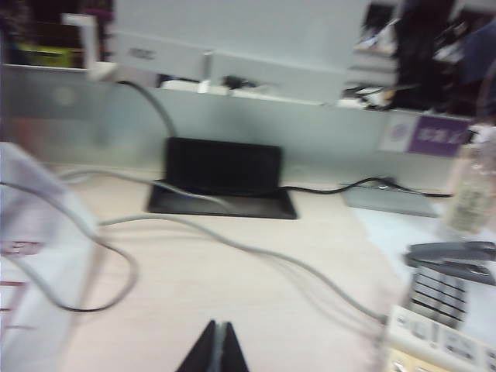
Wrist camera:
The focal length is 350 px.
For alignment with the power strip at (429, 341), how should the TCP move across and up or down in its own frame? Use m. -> Move 0.191 metres right and 0.242 metres down.
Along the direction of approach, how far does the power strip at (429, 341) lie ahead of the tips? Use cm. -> Approximately 18.3 centimetres.
